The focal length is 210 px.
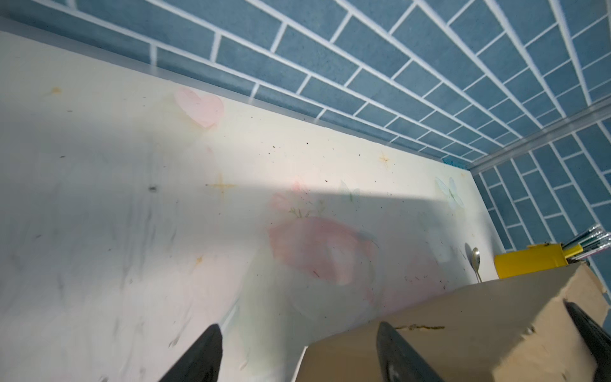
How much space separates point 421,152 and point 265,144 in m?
0.490

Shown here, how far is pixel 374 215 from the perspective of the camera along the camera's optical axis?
34.7 cm

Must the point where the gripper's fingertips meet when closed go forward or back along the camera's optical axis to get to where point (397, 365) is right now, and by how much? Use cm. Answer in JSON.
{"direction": "back", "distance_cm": 2.2}

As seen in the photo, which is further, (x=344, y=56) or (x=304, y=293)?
(x=344, y=56)

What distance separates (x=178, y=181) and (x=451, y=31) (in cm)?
38.0

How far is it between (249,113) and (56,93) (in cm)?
17.3

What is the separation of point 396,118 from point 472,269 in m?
0.348

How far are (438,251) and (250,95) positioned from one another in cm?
43.1

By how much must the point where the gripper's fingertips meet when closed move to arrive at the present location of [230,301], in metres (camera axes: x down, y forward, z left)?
(0.028, 0.101, 0.060)

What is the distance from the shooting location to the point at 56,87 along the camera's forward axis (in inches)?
7.14

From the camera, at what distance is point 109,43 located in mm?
229

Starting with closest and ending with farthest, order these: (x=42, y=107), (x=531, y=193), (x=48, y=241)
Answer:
(x=48, y=241) < (x=42, y=107) < (x=531, y=193)

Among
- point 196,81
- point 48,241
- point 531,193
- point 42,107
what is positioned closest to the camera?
point 48,241

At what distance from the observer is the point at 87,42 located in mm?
223

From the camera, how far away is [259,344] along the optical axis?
0.195 m

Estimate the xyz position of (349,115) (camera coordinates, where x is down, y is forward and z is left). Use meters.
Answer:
(-0.162, 0.396, -0.098)

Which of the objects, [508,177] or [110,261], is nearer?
[110,261]

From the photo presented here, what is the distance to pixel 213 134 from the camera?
24.4 cm

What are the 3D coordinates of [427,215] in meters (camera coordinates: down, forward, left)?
(0.012, 0.440, -0.268)

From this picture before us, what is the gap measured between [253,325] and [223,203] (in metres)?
0.114

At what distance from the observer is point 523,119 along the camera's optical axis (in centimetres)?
52.0

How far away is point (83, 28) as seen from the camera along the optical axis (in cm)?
21.4

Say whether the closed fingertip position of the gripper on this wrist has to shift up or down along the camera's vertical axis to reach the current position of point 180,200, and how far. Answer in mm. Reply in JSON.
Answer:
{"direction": "up", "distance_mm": 58}

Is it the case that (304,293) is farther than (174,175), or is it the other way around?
(304,293)

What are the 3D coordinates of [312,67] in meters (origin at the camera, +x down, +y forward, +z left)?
(-0.183, 0.297, -0.022)

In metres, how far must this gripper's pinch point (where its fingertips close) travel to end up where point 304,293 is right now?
0.146

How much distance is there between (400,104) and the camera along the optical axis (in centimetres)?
39.5
